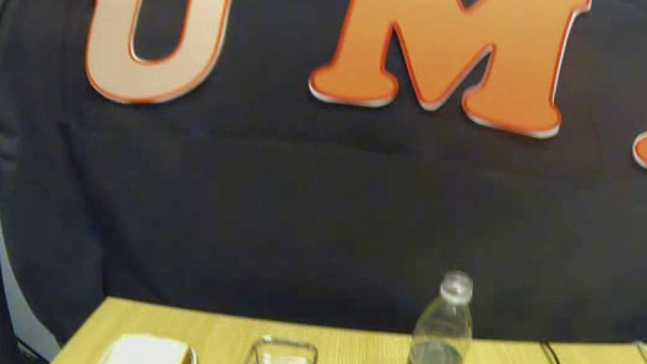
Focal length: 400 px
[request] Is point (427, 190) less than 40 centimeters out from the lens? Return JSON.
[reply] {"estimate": false}
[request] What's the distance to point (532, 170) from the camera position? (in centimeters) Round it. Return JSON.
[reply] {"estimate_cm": 59}
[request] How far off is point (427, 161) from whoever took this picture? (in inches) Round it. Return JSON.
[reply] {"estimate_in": 24}
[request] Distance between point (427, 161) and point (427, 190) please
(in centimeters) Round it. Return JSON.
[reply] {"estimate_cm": 6}
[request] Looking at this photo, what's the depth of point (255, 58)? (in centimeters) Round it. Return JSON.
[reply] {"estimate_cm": 59}
